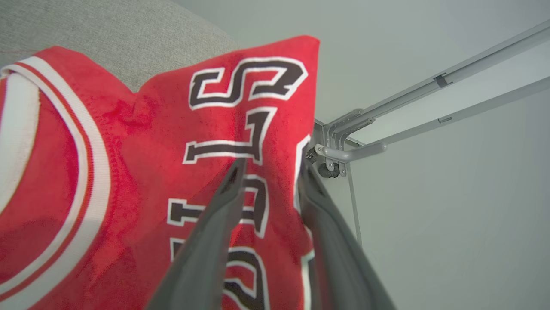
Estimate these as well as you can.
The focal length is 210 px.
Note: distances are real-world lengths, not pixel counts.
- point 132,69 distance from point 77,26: 0.048 metres.
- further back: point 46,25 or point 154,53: Point 154,53.
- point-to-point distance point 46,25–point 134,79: 0.066 metres.
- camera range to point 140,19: 0.198 metres.
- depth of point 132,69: 0.175 metres.
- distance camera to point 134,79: 0.173 metres.
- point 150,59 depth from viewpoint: 0.190 metres.
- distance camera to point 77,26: 0.158 metres.
